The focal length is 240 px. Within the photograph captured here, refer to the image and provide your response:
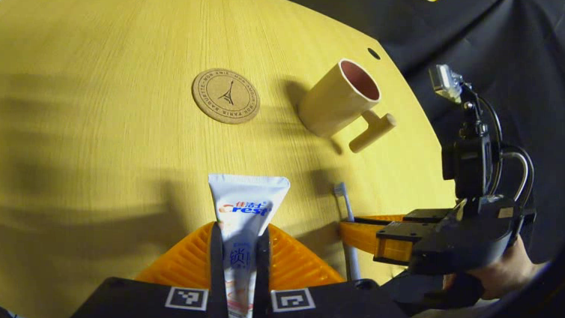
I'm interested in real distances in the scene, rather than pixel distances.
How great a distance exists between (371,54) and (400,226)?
63.9 cm

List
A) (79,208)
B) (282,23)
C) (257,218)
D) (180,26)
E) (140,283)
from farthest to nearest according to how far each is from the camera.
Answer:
(282,23) > (180,26) > (79,208) > (257,218) > (140,283)

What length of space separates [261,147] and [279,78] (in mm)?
155

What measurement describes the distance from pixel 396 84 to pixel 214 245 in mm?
729

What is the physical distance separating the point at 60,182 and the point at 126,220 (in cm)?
7.7

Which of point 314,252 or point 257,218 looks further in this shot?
point 314,252

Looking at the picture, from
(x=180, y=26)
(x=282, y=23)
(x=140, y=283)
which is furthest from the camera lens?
(x=282, y=23)

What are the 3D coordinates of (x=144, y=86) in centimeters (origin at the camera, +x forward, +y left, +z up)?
(23.8, 16.2, 9.4)

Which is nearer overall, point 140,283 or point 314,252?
point 140,283

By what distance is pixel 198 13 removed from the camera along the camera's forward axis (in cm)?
34.0

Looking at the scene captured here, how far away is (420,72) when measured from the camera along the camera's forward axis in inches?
32.36

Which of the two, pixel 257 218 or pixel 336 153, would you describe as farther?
pixel 336 153

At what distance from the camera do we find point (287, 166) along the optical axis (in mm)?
306

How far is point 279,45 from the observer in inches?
16.51

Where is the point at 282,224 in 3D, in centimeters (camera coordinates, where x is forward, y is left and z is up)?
(26.6, -0.2, -8.5)

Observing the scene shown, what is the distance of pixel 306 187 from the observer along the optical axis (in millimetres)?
308

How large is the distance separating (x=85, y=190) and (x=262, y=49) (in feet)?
1.226

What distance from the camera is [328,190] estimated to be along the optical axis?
1.073ft

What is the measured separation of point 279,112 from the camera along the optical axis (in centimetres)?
33.9

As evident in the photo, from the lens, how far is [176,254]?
100 millimetres

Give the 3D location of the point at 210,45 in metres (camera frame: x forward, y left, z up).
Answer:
(0.323, 0.108, 0.200)

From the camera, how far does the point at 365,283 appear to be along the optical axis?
7.7cm

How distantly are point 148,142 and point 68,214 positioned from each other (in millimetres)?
120
